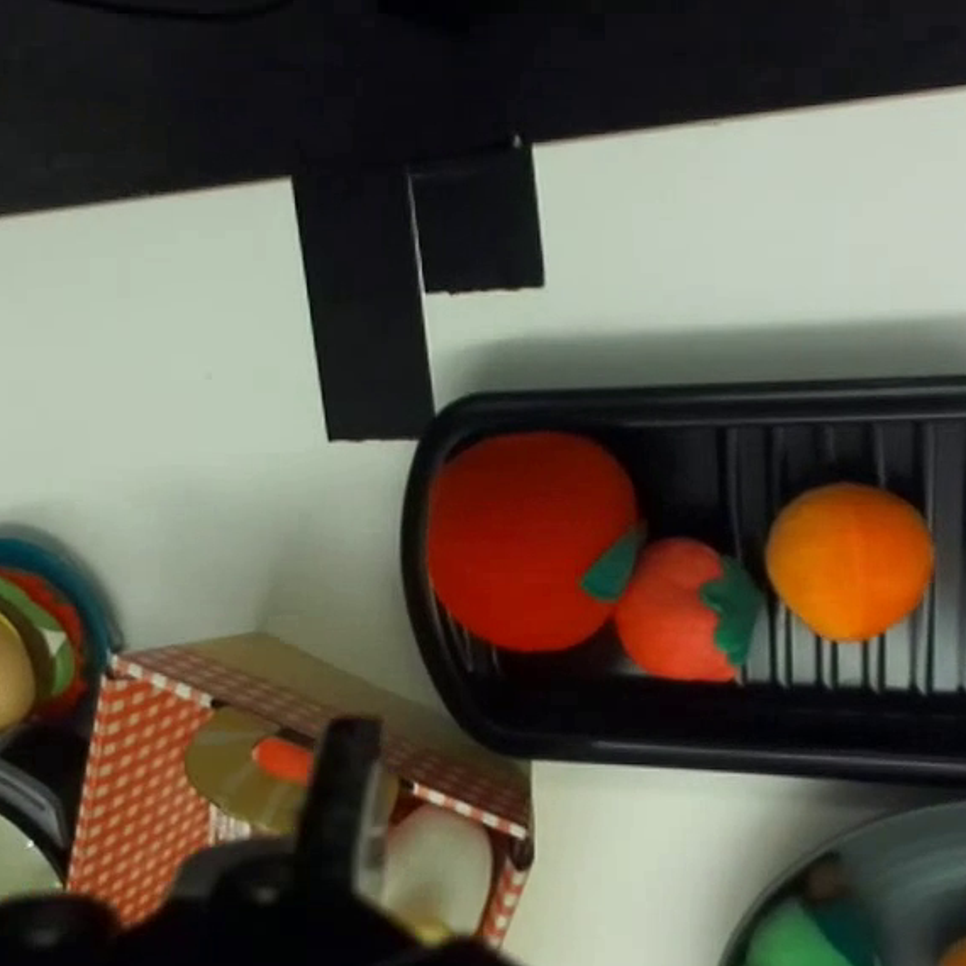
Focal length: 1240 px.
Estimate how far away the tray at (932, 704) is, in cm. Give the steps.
Actual size ≈ 15.1 cm
Edges: (755, 385), (755, 770)
Size in the image = 770 − 385 = 385 px
Distance from the camera = focal length × actual size / size in the image = 1240 × 15.1 / 385 = 48.6 cm
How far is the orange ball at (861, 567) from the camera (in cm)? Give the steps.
Actual size ≈ 5.8 cm
Edges: (793, 499), (908, 614)
Size in the image = √((908 − 793)² + (614 − 499)²) = 163 px
Distance from the camera = focal length × actual size / size in the image = 1240 × 5.8 / 163 = 44.1 cm
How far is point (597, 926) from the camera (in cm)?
58.2
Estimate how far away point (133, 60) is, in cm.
126.6
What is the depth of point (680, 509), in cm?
48.9
